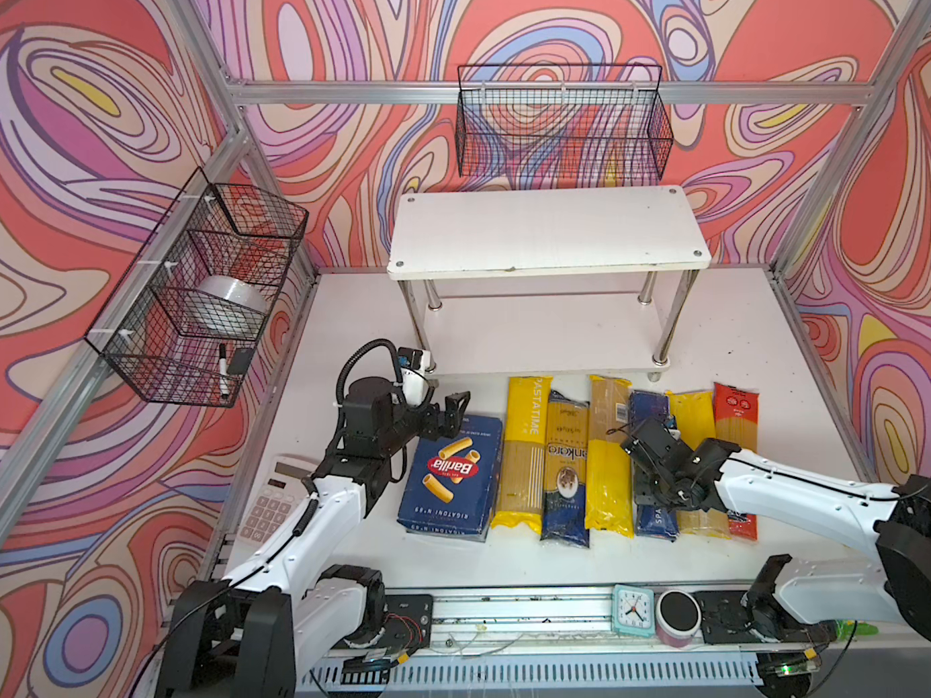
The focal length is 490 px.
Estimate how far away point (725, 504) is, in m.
0.60
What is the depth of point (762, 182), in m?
1.11
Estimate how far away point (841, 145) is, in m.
1.01
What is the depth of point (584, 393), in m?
1.00
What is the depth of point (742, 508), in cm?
58.5
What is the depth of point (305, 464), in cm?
86.6
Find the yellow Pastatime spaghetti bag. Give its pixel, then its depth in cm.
(523, 461), 89.2 cm
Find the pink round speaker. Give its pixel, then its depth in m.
(678, 613), 0.710 m
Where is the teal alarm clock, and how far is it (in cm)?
(633, 606), 74.7 cm
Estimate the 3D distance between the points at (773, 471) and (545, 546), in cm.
40.3
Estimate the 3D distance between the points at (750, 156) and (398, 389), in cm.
87.3
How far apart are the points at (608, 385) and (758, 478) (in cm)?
43.5
